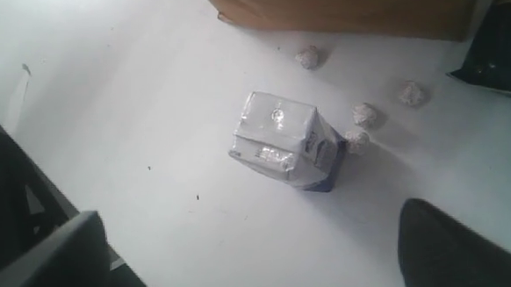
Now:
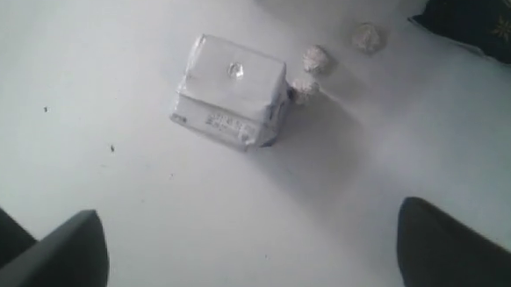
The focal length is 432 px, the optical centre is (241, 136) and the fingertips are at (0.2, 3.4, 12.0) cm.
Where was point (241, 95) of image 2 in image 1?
[282, 133]
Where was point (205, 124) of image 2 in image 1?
[255, 157]
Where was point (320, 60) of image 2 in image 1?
[368, 114]
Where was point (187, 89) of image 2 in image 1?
[241, 131]
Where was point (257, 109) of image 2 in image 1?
[294, 143]
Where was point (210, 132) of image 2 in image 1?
[258, 162]
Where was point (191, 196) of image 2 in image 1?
[261, 238]
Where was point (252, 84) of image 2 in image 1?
[290, 125]
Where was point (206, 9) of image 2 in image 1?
[271, 83]
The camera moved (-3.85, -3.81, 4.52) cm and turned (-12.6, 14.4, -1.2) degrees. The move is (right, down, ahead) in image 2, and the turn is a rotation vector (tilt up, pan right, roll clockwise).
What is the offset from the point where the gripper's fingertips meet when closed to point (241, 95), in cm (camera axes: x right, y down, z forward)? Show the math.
Match in image 1: (282, 133)
Lens distortion: small
With the camera's turn undone = (282, 133) rotated by (12.6, -14.4, 1.2) degrees = (173, 35)
Parallax in x = 173 - 241 = -68 px
Pixels from centre = 173 - 241 = -68 px
Depth = (focal length * move right - pixels from centre * move ahead) / parallax = (432 * (-3.85) - (-68) * 4.52) / (-68) = (-1663.2 - (-307.36)) / (-68) = -1355.84 / (-68) = 19.9 cm
Right of the camera = (x - centre x) * depth / focal length = (241 - 241) * 19.9 / 432 = 0.0 cm
Down from the camera = (y - centre y) * depth / focal length = (95 - 136) * 19.9 / 432 = -1.9 cm
Offset = (right, down, depth) - fingertips = (0.0, -1.9, 19.9) - (0.2, 3.4, 12.0) = (-0.2, -5.3, 7.9) cm
Between the fingers? no
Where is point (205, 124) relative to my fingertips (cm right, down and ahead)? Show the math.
Match in image 1: (255, 157)
Lens distortion: small
With the camera's turn undone = (255, 157) rotated by (12.6, -14.4, 1.2) degrees = (144, 59)
Parallax in y = 59 - 124 = -65 px
Pixels from centre = 59 - 136 = -77 px
Depth = (focal length * move down - pixels from centre * move ahead) / parallax = (432 * (-3.81) - (-77) * 4.52) / (-65) = (-1645.92 - (-348.04)) / (-65) = -1297.88 / (-65) = 20.0 cm
Right of the camera = (x - centre x) * depth / focal length = (205 - 241) * 20.0 / 432 = -1.7 cm
Down from the camera = (y - centre y) * depth / focal length = (124 - 136) * 20.0 / 432 = -0.6 cm
Offset = (right, down, depth) - fingertips = (-1.7, -0.6, 20.0) - (0.2, 3.4, 12.0) = (-1.9, -4.0, 8.0) cm
Between the fingers? no
